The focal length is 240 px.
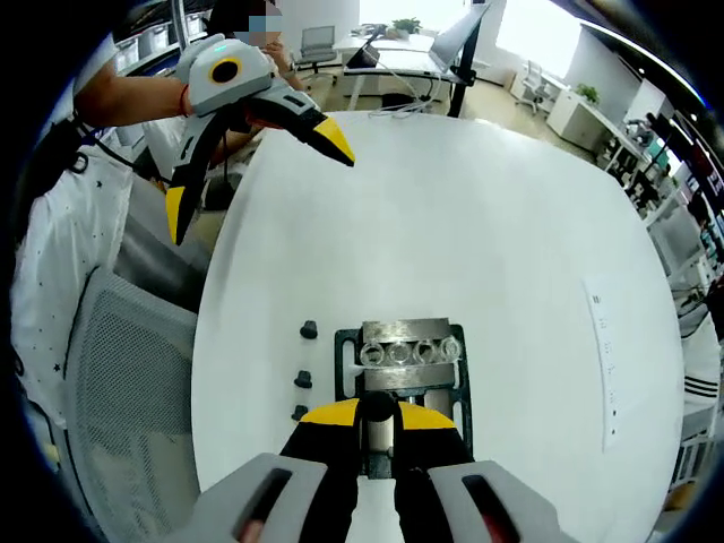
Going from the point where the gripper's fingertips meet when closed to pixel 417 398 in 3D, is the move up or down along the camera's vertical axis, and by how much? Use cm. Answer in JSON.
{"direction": "down", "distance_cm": 3.6}

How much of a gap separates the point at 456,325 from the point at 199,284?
399 millimetres

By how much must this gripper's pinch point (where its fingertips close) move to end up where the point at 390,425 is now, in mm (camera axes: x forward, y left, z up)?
(61, -13, -61)

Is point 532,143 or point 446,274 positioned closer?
point 446,274

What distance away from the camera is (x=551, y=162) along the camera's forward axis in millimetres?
428

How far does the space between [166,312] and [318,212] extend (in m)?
0.243

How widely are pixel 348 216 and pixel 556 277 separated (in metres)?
0.320

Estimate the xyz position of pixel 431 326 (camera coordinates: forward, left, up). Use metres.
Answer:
(0.208, -0.053, -0.036)

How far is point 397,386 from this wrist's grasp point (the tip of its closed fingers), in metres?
0.067

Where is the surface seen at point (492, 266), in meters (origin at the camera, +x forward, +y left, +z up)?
(0.288, -0.159, 0.026)

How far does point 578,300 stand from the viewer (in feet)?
0.892

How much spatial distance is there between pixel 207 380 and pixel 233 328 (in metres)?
0.073

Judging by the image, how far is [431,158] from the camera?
1.229 feet

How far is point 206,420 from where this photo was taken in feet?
0.641

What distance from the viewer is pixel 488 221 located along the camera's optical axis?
320mm

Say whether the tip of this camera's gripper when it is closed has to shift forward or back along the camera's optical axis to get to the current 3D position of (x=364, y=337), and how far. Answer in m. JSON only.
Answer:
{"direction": "forward", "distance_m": 0.075}

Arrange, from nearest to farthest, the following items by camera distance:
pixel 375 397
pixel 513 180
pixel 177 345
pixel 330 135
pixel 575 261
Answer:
pixel 375 397, pixel 330 135, pixel 177 345, pixel 575 261, pixel 513 180

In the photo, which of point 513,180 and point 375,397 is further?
point 513,180

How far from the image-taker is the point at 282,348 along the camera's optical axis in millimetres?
237

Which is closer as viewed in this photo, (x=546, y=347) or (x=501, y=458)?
(x=501, y=458)

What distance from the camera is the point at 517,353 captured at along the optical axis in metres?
0.241

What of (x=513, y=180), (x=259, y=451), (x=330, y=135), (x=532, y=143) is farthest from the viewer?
(x=532, y=143)

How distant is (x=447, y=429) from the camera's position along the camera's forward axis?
7.7 cm

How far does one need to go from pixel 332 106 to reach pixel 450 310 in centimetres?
237.7

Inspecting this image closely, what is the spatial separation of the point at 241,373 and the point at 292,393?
0.207 feet

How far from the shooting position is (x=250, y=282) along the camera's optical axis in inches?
10.54

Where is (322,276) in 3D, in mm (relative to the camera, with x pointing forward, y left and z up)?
(273, 57, 11)
